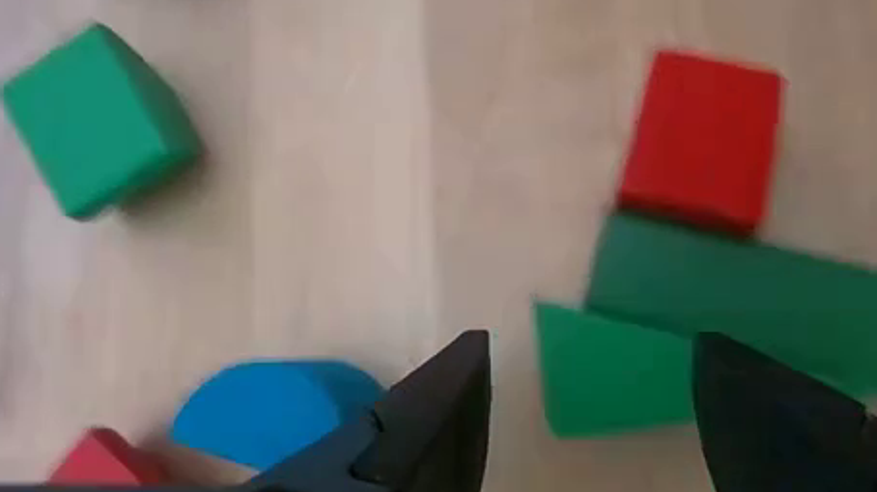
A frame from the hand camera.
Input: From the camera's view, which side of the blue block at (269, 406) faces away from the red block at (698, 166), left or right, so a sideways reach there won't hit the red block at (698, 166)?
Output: left
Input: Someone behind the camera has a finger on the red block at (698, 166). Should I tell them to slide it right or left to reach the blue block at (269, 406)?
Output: left
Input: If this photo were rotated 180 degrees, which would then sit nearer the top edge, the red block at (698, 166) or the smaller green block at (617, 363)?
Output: the smaller green block
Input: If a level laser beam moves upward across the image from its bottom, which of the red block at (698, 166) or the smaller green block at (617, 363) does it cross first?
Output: the smaller green block
